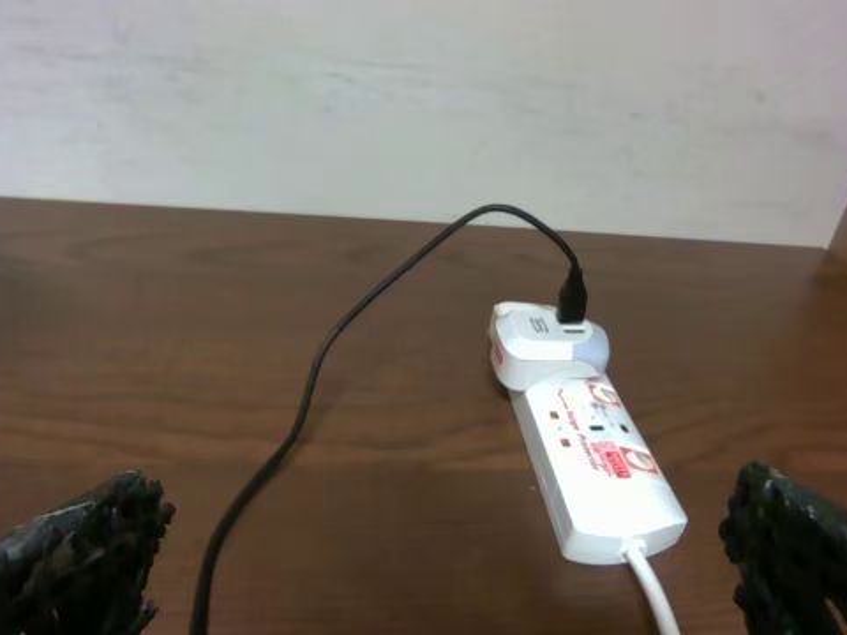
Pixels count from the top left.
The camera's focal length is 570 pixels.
Judging by the image, how wide do you think the white adapter near (614, 508) is?
Answer: 6.1cm
Longest visible extent of the white adapter near (614, 508)?
Answer: 15.1cm
